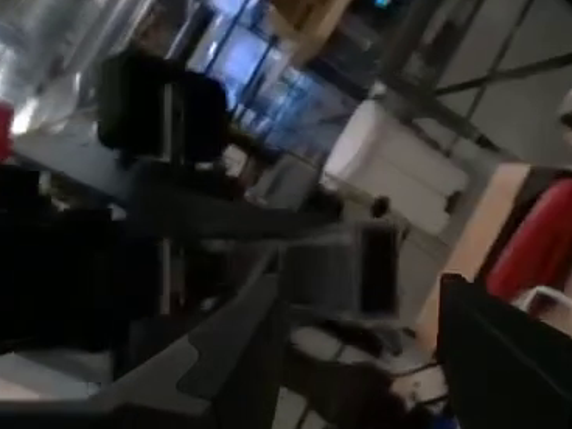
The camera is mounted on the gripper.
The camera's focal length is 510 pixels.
Query: Taking depth into account, what's the distance between point column 417, row 146 and point column 243, row 428 (mm)?
Result: 2286
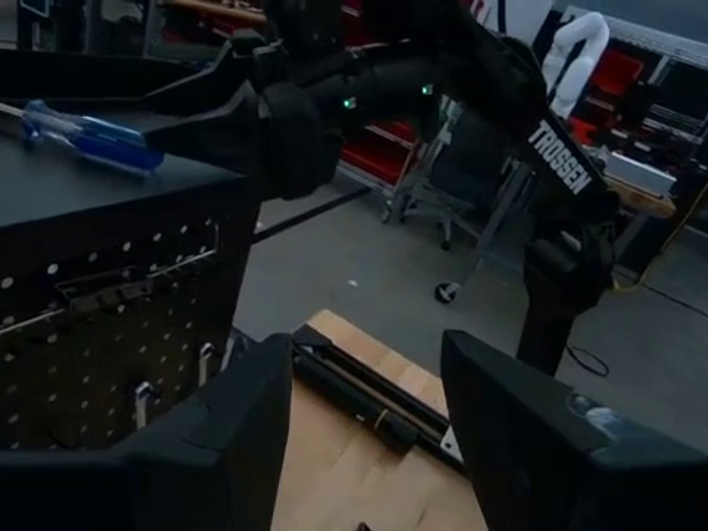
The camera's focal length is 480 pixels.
Query: Taking depth into account, what's the distance between point column 77, row 31 and point column 474, row 232 (mm)?
Result: 3200
